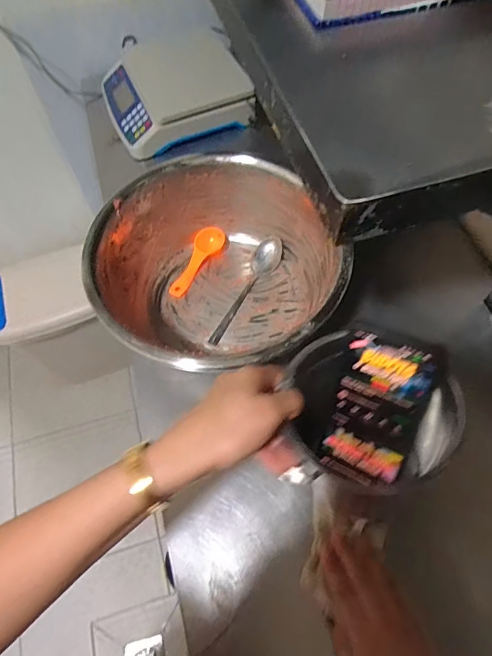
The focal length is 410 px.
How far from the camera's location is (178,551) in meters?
0.417

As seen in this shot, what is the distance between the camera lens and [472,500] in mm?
434

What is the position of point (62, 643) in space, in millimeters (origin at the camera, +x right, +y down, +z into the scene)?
(-478, 823, 1059)

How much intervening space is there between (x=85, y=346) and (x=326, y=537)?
1.207 meters

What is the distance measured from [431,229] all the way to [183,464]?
1.491 feet

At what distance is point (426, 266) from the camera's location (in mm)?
556

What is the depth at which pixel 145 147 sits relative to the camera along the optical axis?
2.161ft

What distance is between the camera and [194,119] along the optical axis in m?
0.660

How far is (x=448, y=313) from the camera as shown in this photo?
1.881 ft

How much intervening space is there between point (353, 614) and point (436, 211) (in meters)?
0.465

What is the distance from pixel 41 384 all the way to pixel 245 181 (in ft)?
3.852

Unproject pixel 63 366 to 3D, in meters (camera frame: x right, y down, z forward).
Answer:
(-0.637, 0.133, 1.421)

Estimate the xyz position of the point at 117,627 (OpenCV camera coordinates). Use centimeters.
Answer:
(-33.6, 78.2, 106.1)

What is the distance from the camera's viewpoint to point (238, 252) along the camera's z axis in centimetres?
58.8

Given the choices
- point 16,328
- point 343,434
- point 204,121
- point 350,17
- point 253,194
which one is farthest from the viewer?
point 16,328

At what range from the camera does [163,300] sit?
0.554m

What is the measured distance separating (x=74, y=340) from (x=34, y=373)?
16.7 cm

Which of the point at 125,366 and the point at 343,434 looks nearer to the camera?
the point at 343,434

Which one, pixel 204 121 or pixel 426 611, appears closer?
pixel 426 611

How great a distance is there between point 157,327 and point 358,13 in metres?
0.390

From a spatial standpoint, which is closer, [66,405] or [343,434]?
[343,434]

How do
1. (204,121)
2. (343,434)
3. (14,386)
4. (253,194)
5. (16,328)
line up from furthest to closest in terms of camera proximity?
(14,386) → (16,328) → (204,121) → (253,194) → (343,434)

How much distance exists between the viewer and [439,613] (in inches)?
15.36
